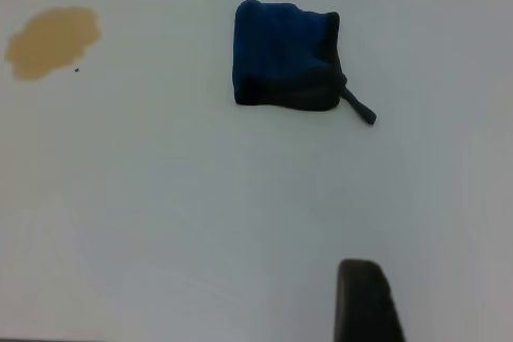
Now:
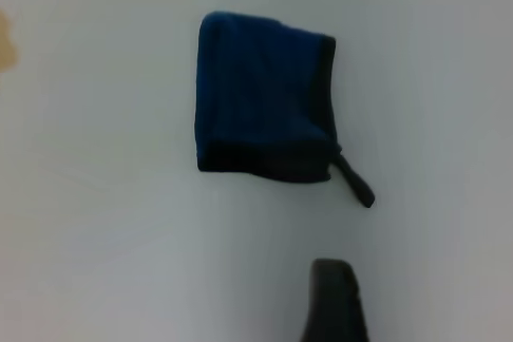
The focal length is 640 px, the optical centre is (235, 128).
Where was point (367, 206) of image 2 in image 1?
[371, 123]
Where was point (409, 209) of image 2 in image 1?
[405, 127]
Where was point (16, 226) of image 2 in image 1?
[94, 141]
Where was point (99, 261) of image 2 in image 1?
[157, 164]
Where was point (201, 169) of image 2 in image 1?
[237, 103]
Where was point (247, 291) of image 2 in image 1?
[275, 184]
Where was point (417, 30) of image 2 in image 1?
[403, 12]
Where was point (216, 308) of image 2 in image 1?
[251, 196]
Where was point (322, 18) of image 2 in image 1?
[329, 7]
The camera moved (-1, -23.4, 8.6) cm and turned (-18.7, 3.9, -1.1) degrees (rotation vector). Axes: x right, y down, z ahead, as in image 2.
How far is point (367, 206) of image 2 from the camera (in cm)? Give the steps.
Same point in image 1: (371, 123)
Lens distortion: small
Without the rotation = (371, 123) rotated by (18.7, -3.9, 1.1) degrees = (334, -90)
Shift in y = -90 - 206 = -296 px
Pixels from centre = -90 - 128 = -218 px
Depth = (focal length × move down - pixels from centre × move ahead) / shift = (640 × (-23.4) - (-218) × 8.6) / (-296) = (-14976 - (-1874.8)) / (-296) = -13101.2 / (-296) = 44.3 cm
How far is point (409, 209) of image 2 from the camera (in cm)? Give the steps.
Same point in image 1: (405, 127)
Lens distortion: small
Without the rotation = (405, 127) rotated by (18.7, -3.9, 1.1) degrees = (369, -85)
Shift in y = -85 - 209 = -294 px
Pixels from centre = -85 - 128 = -213 px
Depth = (focal length × move down - pixels from centre × move ahead) / shift = (640 × (-23.4) - (-213) × 8.6) / (-294) = (-14976 - (-1831.8)) / (-294) = -13144.2 / (-294) = 44.7 cm
